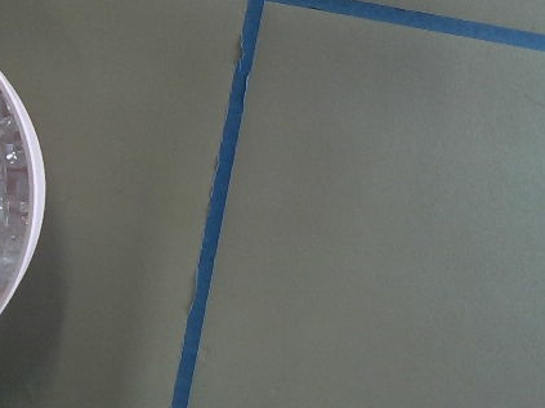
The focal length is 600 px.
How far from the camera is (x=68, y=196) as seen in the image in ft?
1.195

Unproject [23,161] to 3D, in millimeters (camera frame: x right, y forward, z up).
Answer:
(-134, 311, 23)

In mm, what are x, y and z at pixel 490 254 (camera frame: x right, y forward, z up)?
(135, 384, -31)

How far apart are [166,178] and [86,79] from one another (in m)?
0.080

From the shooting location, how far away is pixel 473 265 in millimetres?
384

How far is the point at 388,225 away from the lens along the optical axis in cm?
37.9

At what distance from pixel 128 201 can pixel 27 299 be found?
8.8 centimetres

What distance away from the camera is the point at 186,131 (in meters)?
0.367

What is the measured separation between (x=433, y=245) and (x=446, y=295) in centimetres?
3.2

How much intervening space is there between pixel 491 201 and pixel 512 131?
1.77 inches

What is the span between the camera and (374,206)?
378 mm

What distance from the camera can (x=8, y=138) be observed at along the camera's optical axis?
31.0 cm

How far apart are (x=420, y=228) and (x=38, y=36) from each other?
26.7 centimetres

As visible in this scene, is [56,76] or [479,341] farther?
[479,341]

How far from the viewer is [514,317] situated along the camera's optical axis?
15.28 inches

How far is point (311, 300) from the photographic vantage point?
37.9cm

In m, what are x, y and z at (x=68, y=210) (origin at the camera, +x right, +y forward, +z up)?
(-0.127, 0.365, -0.004)

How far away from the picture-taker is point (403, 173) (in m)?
0.377

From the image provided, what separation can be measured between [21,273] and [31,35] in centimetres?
16.0

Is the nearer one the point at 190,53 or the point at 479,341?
the point at 190,53
